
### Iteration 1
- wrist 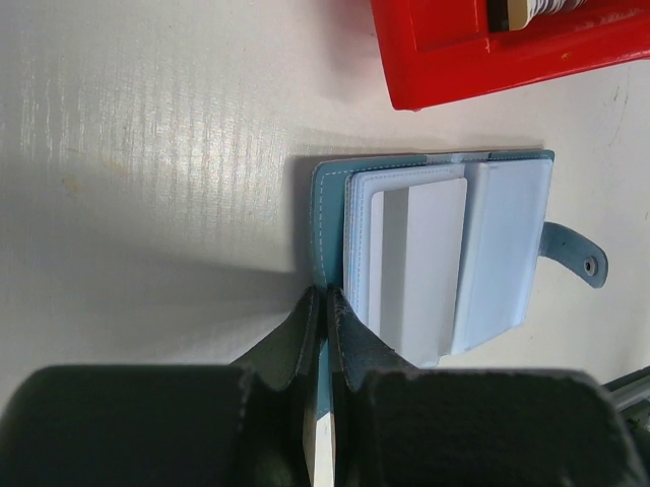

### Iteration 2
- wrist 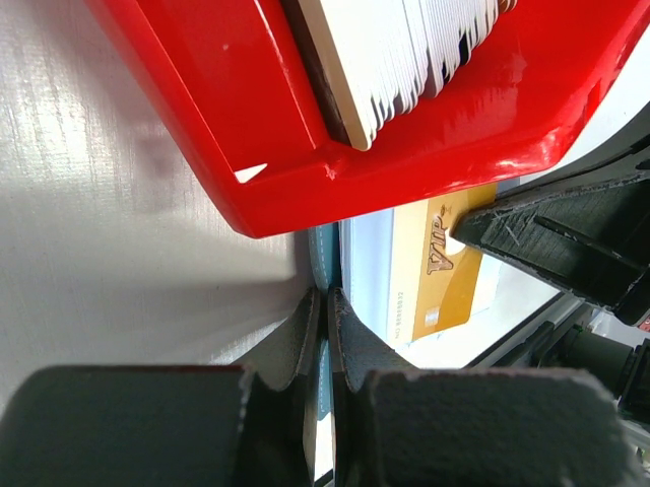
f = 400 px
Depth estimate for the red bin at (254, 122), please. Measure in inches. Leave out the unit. 2.8
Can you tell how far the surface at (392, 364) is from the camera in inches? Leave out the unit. 3.1
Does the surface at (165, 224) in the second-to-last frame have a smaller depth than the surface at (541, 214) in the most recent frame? Yes
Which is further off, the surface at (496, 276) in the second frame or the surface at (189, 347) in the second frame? surface at (496, 276) in the second frame
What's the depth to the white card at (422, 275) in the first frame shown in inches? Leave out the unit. 6.6
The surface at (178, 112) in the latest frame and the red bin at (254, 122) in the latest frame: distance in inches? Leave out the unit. 0.5
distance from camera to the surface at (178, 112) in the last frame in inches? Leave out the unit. 2.7
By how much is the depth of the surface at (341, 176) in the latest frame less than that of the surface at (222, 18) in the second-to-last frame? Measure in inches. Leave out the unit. 1.0
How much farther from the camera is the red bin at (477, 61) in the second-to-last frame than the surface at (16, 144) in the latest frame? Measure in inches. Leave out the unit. 1.2
